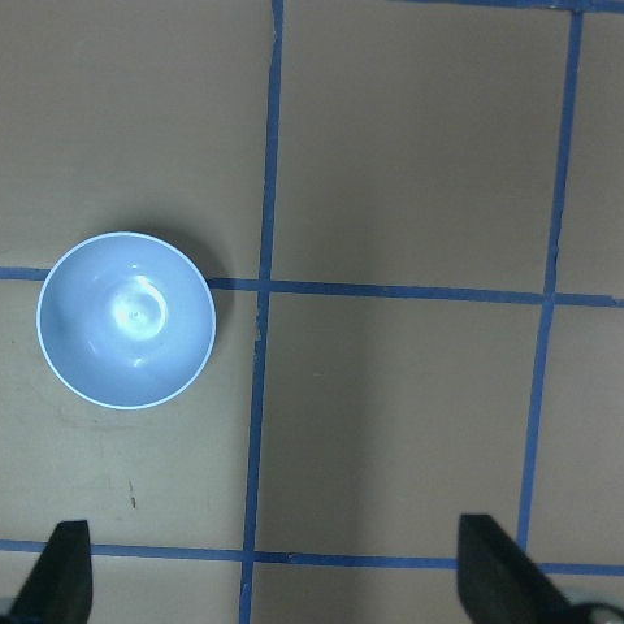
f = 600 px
[request] How far must the jaws travel forward to reach the level of the blue bowl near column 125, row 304, in centimeters? No need to be exact.
[reply] 35 centimetres
[request] The blue bowl, left of the hand or right of it?
[reply] Left
